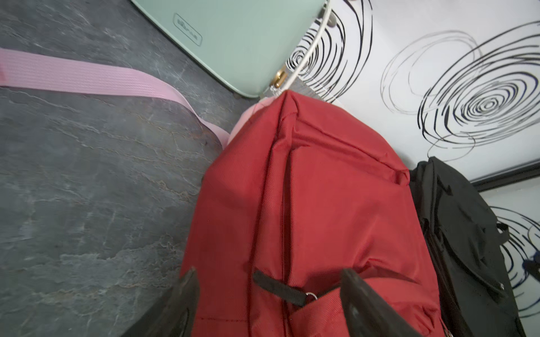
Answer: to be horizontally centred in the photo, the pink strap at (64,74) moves right.
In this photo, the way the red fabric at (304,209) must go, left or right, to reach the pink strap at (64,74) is left.
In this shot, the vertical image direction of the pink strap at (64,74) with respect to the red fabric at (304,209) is up.
